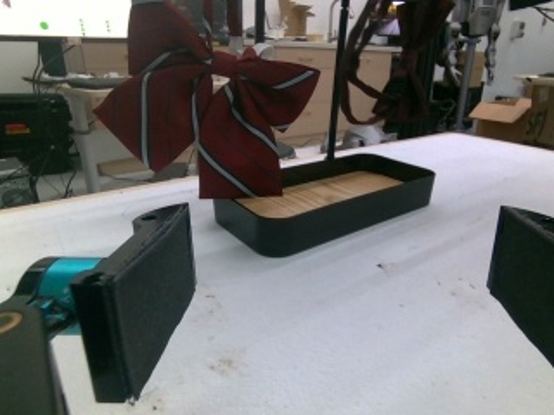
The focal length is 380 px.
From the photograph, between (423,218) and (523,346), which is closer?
(523,346)

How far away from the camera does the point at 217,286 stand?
0.236 m

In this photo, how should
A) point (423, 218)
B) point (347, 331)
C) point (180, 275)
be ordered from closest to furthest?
point (180, 275), point (347, 331), point (423, 218)

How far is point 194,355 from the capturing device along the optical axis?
182 millimetres

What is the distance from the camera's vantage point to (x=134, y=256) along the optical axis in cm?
7.2

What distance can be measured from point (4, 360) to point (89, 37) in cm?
175.6

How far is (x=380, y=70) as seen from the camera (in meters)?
3.331

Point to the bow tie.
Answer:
(205, 111)

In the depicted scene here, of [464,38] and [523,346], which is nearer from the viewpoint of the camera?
[523,346]

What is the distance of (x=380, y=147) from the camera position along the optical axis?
575 mm

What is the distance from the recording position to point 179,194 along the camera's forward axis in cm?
38.1

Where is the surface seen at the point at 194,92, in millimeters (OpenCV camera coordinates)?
(-56, -79, 262)

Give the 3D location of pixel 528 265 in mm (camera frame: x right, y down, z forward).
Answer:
(56, 13, 80)

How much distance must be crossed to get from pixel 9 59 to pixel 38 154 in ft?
2.200

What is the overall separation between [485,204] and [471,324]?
200mm

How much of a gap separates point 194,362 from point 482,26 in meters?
3.638

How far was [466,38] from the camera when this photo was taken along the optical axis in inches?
119.97

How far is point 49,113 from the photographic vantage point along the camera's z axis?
2.349m
